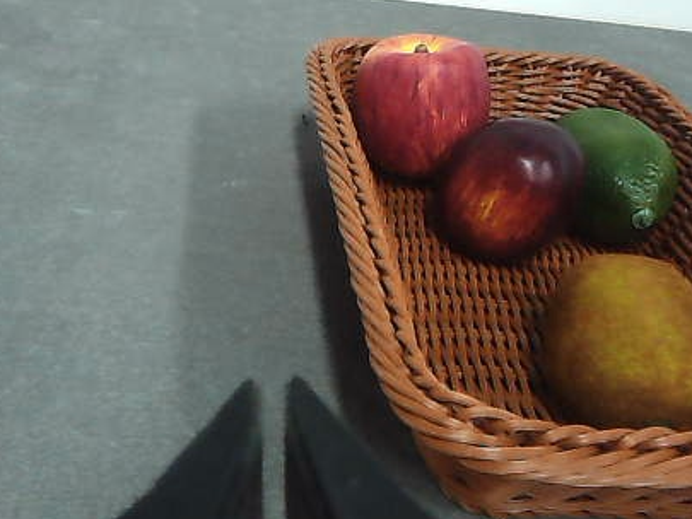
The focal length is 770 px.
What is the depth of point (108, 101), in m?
0.47
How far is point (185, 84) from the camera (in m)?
0.51
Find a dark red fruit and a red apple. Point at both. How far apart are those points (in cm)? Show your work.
Dark red fruit: pixel (504, 185), depth ≈ 32.7 cm
Red apple: pixel (421, 101), depth ≈ 36.8 cm
Gap across the image ≈ 5.0 cm
Depth gap = 36.8 − 32.7 = 4.1 cm
Total distance = √(gap across the image² + depth gap²) = √(5.0² + 4.1²) = 6.5 cm
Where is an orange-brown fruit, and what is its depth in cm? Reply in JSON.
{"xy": [634, 338], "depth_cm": 25.3}
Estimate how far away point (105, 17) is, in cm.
59.1
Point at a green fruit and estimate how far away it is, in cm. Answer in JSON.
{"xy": [621, 171], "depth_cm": 35.2}
